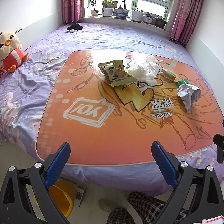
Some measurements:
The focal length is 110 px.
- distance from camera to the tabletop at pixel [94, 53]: 33cm
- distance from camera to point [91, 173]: 35cm
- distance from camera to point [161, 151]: 9cm
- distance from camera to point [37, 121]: 42cm
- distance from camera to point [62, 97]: 21cm
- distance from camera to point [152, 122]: 20cm
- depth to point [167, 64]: 34cm
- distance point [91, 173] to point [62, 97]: 30cm
